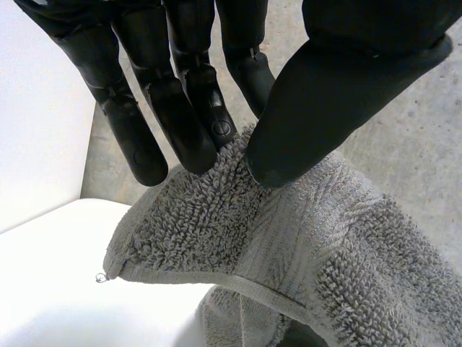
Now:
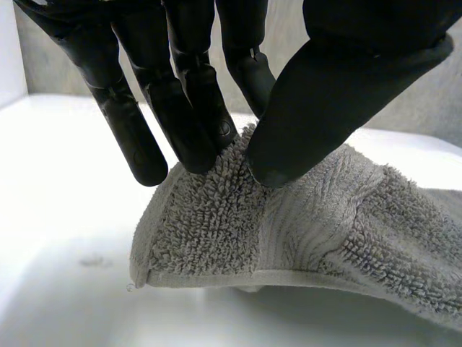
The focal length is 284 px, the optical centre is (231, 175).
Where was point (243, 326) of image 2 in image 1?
out of view
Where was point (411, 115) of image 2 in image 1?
out of view
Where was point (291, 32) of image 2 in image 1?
[372, 163]
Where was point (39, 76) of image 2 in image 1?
[96, 180]
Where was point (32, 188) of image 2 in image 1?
out of view
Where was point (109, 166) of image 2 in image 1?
[131, 335]
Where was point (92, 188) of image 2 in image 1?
out of view
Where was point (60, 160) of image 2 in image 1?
[70, 311]
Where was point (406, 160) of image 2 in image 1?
out of view
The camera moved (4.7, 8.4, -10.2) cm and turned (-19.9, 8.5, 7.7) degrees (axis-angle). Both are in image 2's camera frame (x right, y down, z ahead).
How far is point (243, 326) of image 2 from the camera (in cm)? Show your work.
In image 1: out of view, so can't triangulate
Estimated depth ≈ 21.7 cm
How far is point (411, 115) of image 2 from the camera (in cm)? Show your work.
In image 1: out of view, so can't triangulate
Estimated depth ≈ 91.0 cm
